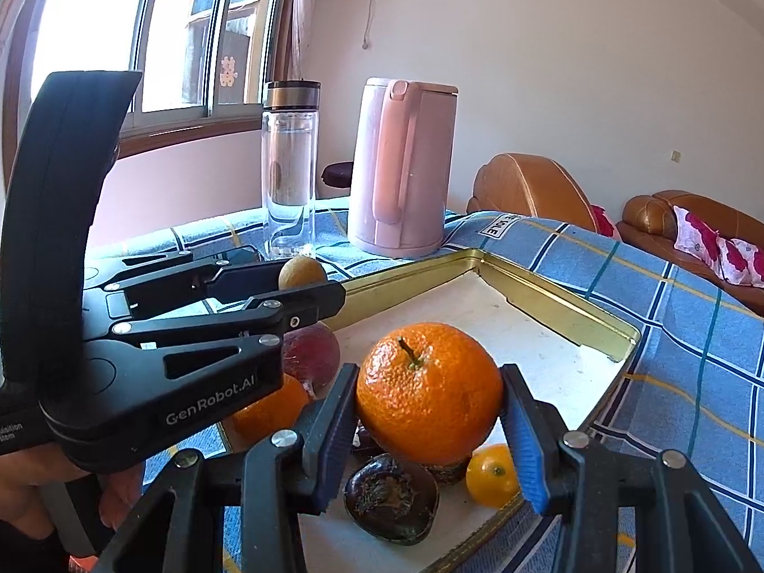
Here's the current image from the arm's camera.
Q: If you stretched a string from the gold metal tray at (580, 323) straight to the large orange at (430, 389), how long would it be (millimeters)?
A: 244 millimeters
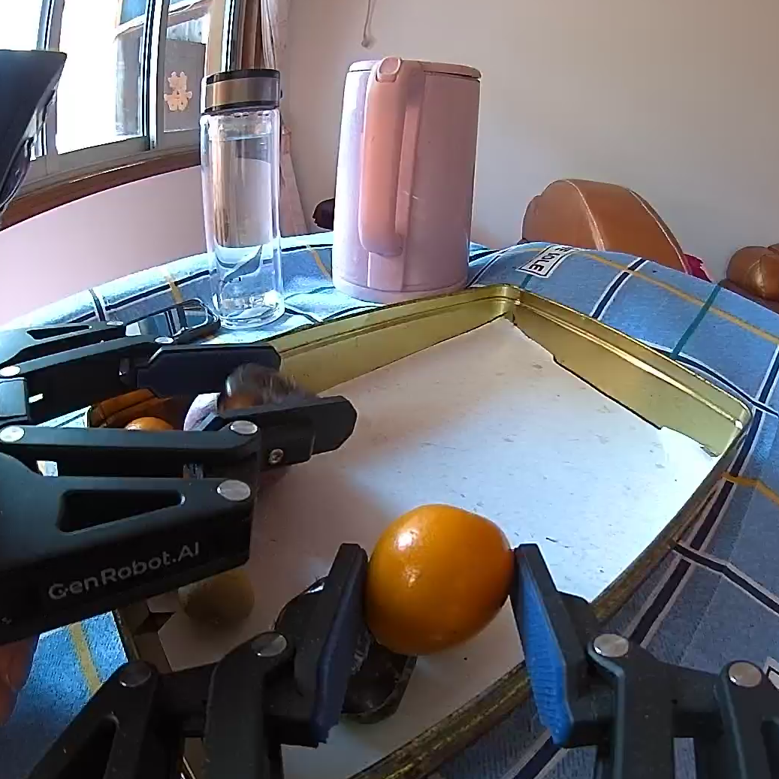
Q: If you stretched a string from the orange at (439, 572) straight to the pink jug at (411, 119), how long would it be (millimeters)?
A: 331 millimeters
